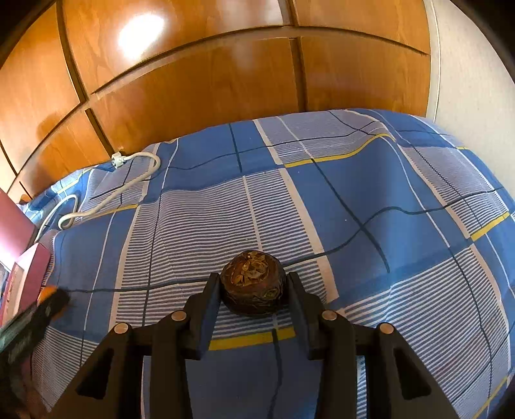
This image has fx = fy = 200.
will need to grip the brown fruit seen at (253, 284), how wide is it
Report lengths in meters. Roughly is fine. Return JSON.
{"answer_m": 0.04}
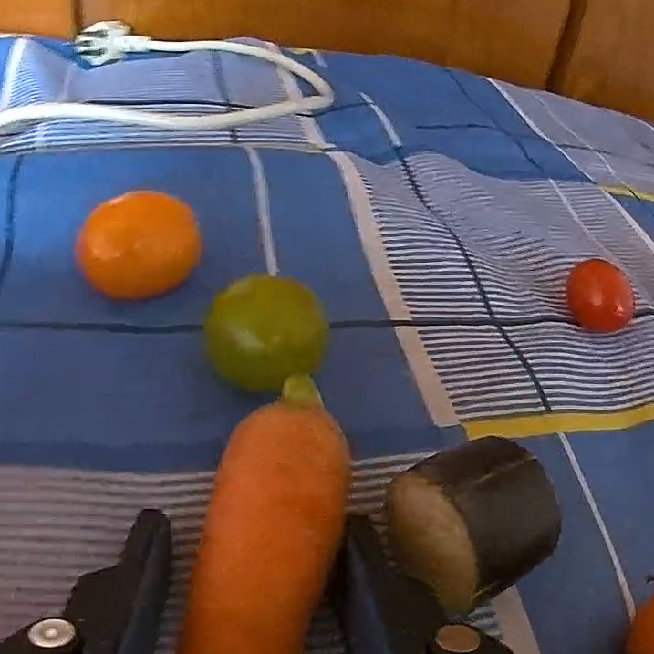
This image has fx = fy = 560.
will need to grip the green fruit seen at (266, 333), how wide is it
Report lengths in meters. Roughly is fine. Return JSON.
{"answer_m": 0.03}
